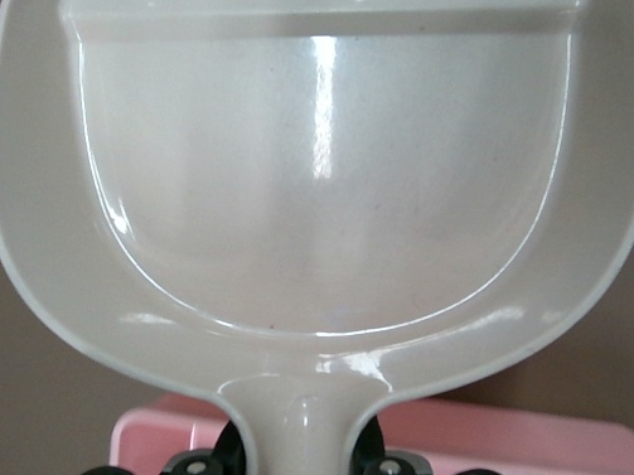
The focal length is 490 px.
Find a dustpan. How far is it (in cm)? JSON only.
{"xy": [308, 204], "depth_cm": 20.2}
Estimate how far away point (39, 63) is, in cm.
19.0
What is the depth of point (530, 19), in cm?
19.5
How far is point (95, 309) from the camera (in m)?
0.162
